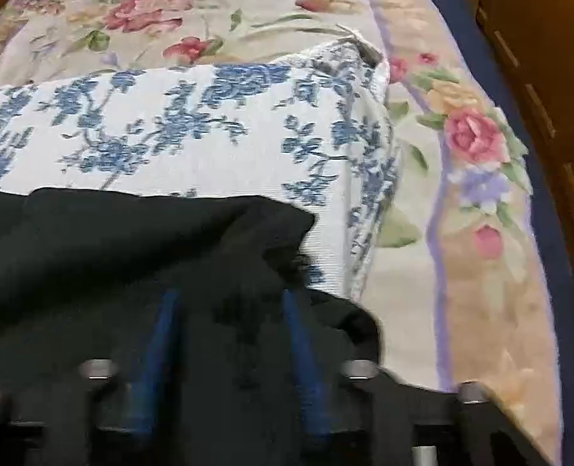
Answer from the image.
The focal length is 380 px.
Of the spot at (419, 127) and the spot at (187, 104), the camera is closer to the spot at (187, 104).
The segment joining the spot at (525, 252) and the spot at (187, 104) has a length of 16.2 inches.
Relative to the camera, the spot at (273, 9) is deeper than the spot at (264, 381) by 23.8 inches.
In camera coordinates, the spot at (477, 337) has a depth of 13.7 inches.
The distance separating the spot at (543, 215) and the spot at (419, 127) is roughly 8.3 inches.
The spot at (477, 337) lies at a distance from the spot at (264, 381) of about 13.3 inches.
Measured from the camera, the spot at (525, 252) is 15.6 inches away.
